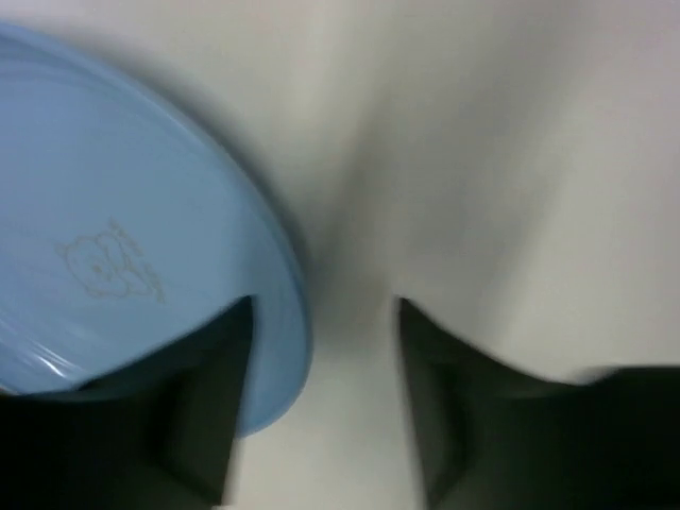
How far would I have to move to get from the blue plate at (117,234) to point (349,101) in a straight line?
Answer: 0.113 metres
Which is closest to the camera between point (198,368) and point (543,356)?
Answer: The nearer one is point (198,368).
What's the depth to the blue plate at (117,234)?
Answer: About 0.173 metres.
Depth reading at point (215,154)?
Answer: Its depth is about 0.145 metres.
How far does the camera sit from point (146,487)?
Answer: I'd say 0.071 metres.
